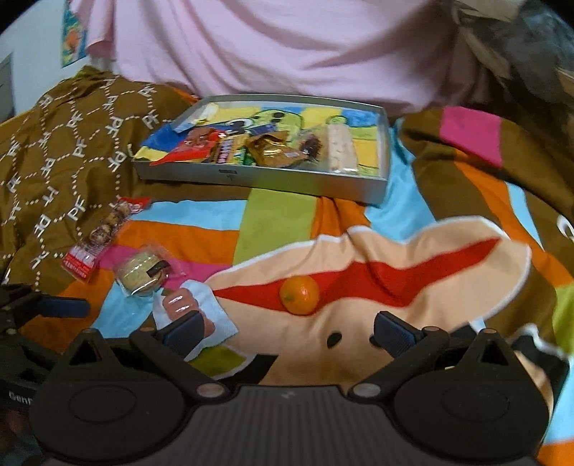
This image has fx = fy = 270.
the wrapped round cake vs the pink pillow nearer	the wrapped round cake
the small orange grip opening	3.6 centimeters
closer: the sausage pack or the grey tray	the sausage pack
